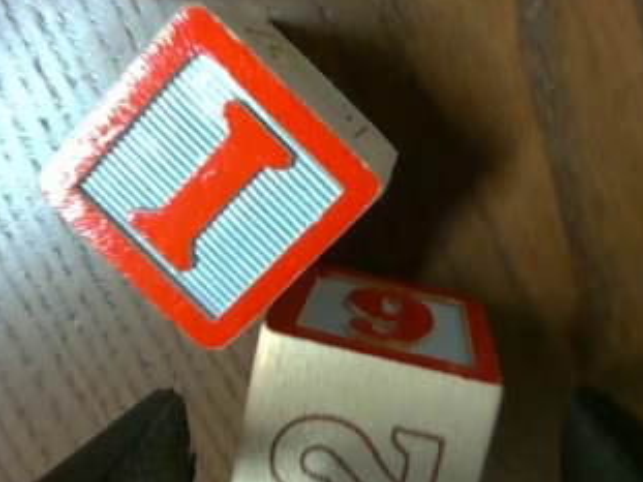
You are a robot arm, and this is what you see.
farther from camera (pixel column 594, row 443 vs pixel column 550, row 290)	pixel column 550, row 290
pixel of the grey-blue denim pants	No grey-blue denim pants in view.
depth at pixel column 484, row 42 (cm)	9.6
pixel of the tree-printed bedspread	Tree-printed bedspread not visible.
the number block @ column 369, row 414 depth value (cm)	8.0
